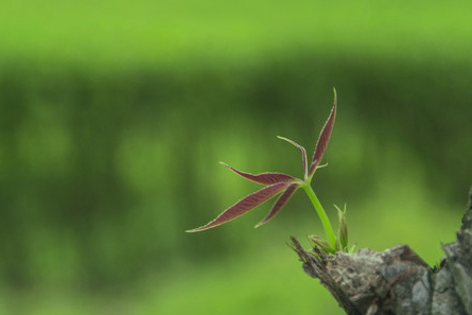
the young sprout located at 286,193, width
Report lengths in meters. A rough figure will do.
~0.06 m
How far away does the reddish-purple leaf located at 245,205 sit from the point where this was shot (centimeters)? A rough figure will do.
~39 cm
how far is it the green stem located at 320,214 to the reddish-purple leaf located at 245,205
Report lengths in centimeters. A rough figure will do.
~4 cm
